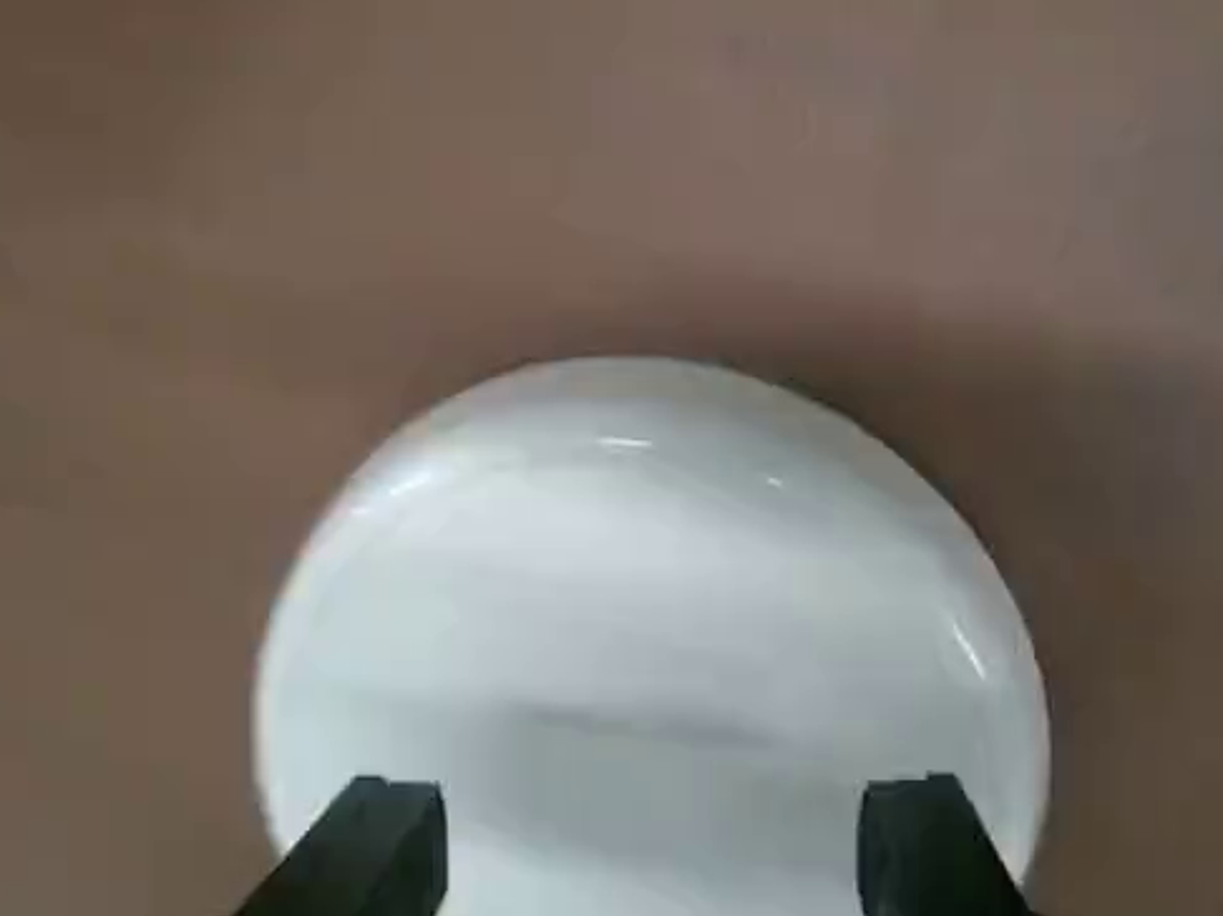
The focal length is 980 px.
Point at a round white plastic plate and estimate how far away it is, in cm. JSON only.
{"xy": [637, 602], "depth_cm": 19.0}
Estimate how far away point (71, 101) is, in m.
0.218
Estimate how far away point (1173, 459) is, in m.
0.197
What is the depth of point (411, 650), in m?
0.201
